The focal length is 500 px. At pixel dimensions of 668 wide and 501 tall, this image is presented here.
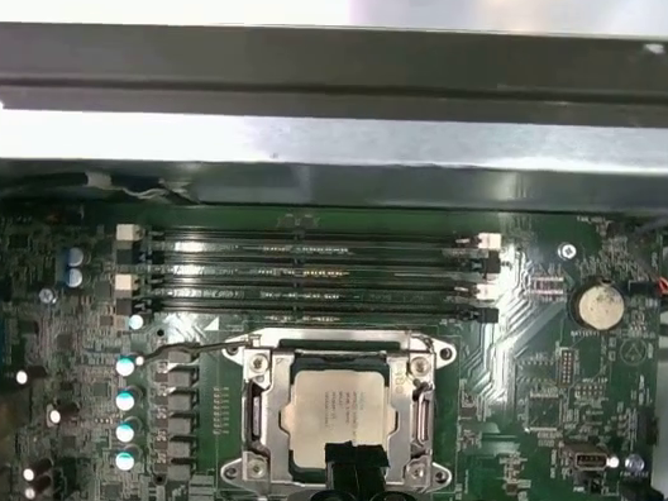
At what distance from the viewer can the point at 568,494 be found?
8.91 inches

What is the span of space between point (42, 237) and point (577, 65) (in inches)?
8.83

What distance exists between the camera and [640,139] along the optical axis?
74mm

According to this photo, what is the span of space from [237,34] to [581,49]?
0.161 feet

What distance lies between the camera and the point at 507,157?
7.4cm

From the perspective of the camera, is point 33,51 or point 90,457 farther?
point 90,457

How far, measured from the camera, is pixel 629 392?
22.8 cm

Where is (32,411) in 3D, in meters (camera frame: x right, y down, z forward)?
(-0.137, 0.073, 0.220)

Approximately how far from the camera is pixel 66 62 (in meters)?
0.071

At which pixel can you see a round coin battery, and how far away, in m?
(601, 304), 0.221 m

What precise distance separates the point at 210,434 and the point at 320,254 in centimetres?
9.6

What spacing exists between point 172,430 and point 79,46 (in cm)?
18.5

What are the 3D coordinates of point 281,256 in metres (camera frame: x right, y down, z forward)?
(-0.023, 0.003, 0.223)

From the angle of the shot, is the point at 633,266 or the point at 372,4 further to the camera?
the point at 372,4

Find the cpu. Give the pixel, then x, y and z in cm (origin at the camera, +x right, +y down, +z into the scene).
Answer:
(338, 408), at (0.2, 6.9, 21.6)

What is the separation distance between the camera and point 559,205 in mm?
206

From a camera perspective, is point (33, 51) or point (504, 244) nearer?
point (33, 51)

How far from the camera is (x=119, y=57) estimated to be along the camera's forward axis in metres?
0.071

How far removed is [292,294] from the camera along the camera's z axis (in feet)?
0.730
